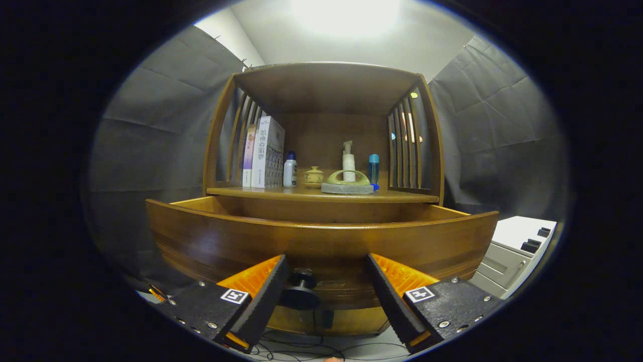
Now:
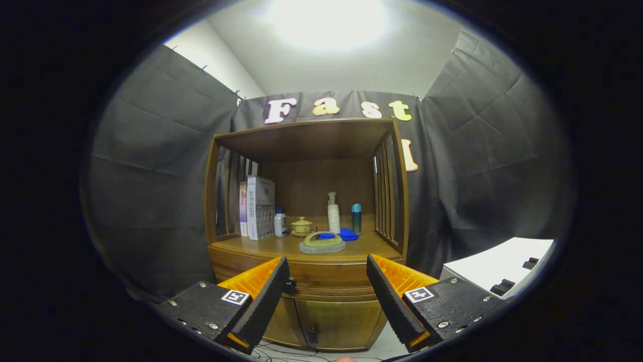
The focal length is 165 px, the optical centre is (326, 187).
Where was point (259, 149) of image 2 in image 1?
[273, 94]
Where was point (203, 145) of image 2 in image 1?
[205, 103]
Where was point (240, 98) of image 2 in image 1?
[245, 66]
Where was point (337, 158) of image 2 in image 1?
[353, 113]
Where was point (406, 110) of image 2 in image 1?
hidden
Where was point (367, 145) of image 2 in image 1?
[387, 99]
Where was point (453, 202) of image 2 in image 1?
[457, 177]
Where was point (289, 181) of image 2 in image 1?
[299, 132]
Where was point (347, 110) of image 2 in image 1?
hidden
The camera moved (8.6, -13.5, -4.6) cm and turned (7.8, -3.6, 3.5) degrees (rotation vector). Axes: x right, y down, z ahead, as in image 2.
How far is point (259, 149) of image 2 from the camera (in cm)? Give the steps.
Match in image 1: (273, 94)
Lens distortion: too large to triangulate
Estimated depth ≈ 56.7 cm
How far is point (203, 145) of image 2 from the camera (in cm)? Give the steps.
Match in image 1: (205, 103)
Lens distortion: too large to triangulate
Estimated depth ≈ 93.1 cm
